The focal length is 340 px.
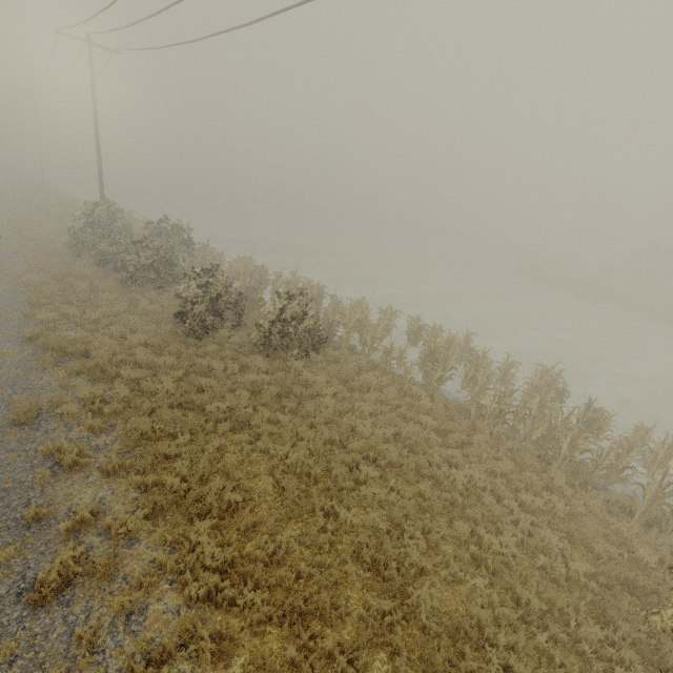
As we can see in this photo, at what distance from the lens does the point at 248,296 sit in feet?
62.8

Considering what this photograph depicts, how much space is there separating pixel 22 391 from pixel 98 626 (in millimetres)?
7652

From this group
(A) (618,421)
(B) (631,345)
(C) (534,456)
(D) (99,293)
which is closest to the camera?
(C) (534,456)

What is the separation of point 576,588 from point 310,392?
7.91m

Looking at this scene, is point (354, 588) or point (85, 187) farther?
point (85, 187)

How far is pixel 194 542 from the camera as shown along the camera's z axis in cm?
617

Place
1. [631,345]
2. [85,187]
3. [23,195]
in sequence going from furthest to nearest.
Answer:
[85,187] → [23,195] → [631,345]

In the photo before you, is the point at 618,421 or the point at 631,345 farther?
the point at 631,345

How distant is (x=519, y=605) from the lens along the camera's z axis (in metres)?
6.49

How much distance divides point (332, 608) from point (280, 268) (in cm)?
2531

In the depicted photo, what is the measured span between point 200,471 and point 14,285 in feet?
52.5

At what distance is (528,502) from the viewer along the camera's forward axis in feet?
27.6

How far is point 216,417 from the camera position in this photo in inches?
382

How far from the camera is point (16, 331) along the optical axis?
12547 mm

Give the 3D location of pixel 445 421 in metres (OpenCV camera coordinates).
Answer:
(3.65, 2.84, 11.28)

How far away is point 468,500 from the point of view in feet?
27.0

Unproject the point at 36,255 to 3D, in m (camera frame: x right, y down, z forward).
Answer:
(-18.05, -4.90, 20.23)

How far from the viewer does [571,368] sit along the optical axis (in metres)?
18.2

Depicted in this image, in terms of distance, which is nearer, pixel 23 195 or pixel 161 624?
pixel 161 624

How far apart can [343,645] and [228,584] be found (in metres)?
2.12
